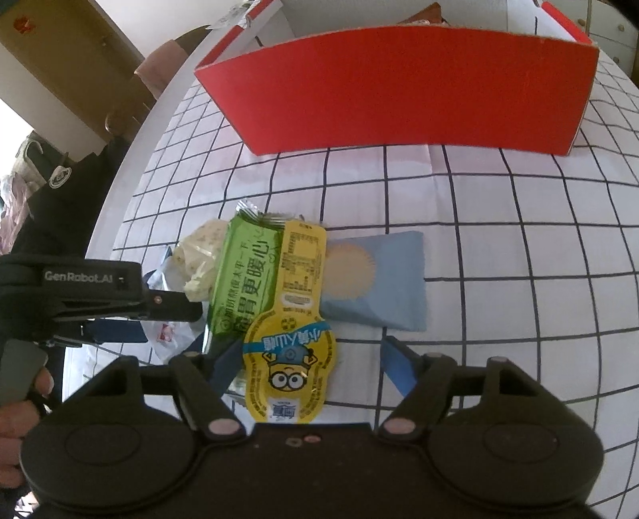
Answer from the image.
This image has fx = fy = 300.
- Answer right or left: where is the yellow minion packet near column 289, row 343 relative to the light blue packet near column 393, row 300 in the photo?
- Left.
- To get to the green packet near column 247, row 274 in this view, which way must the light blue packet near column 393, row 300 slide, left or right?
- Left.
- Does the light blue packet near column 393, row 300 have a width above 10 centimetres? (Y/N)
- N.
